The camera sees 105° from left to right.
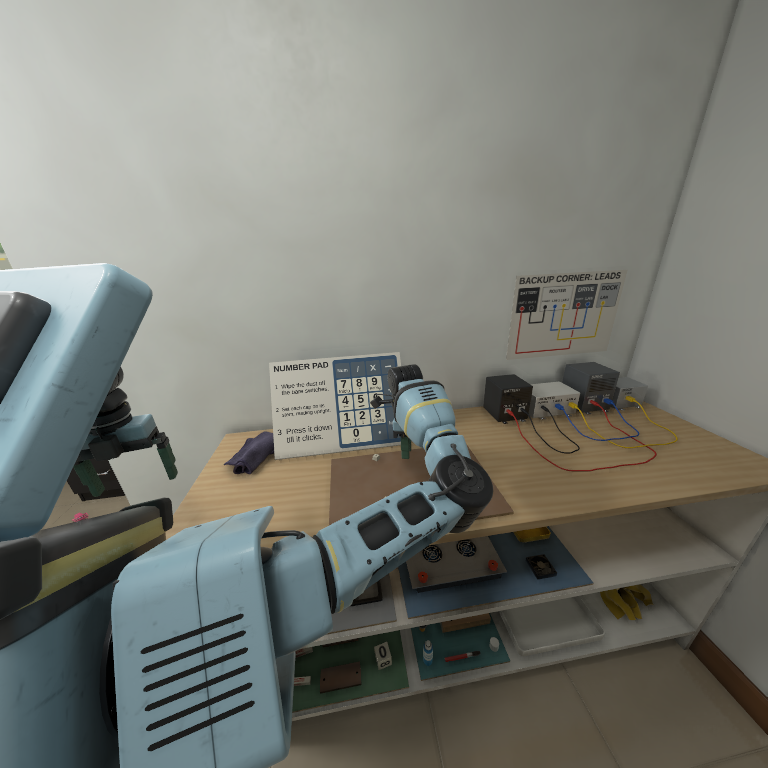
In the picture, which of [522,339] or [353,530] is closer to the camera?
[353,530]

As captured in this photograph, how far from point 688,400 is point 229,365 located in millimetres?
1564

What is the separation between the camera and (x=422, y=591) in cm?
83.3

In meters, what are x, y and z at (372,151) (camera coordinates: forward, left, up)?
(0.814, 0.032, 0.642)

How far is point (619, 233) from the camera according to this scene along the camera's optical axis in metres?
1.00

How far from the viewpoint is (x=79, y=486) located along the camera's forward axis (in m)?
1.83

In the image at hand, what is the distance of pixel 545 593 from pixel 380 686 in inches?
23.26

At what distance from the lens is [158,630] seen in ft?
0.72

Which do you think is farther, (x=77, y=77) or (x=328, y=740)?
(x=328, y=740)

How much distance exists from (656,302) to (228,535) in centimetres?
147.3

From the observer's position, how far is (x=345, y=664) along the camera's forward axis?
0.96 meters

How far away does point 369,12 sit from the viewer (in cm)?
70.9

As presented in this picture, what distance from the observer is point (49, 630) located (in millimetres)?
195

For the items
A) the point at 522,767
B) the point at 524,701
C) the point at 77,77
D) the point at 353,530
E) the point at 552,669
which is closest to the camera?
the point at 353,530

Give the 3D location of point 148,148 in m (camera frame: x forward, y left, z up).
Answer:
(0.747, 0.596, 0.596)

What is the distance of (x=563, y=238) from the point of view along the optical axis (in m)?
0.98

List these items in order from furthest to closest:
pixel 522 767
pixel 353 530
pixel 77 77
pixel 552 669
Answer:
pixel 552 669 → pixel 522 767 → pixel 77 77 → pixel 353 530

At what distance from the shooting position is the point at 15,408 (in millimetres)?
221

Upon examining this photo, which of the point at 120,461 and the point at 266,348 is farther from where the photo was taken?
the point at 120,461

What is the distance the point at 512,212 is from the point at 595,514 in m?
0.88

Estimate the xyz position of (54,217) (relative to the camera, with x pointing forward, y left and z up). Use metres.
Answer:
(0.773, 0.863, 0.436)

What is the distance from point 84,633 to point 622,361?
156.5 centimetres

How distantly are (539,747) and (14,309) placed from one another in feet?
4.94
